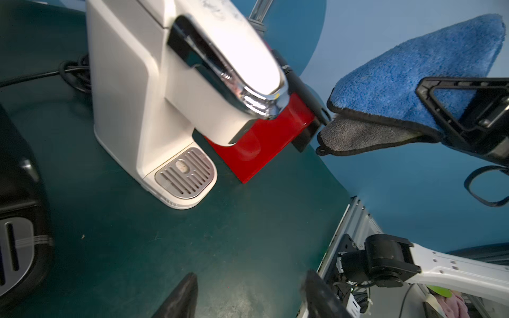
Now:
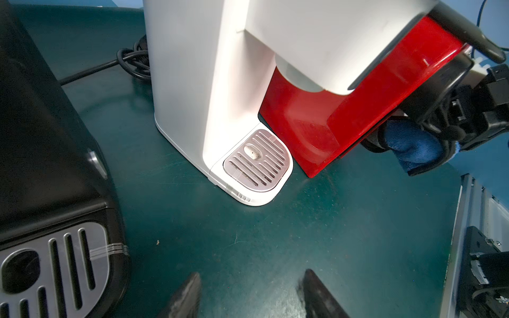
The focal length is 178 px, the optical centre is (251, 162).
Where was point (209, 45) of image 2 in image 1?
[140, 98]
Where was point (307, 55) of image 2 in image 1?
[203, 121]
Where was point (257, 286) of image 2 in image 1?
[168, 272]
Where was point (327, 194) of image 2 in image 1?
[242, 204]
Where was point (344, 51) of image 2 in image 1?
[222, 125]
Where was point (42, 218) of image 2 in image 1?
out of view
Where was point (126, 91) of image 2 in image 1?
[66, 97]
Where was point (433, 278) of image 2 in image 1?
[309, 269]
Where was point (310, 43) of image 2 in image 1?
[204, 116]
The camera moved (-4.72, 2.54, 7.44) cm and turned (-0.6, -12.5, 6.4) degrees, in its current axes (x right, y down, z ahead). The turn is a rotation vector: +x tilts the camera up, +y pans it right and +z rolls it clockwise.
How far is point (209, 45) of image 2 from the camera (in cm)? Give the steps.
Match in image 1: (140, 98)
Lens distortion: small, but non-square pixels can throw off triangulation
Depth by eye: about 12.5 cm
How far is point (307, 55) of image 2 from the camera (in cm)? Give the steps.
Match in image 1: (203, 121)
Lens distortion: small, but non-square pixels can throw off triangulation
Depth by eye: about 10.9 cm
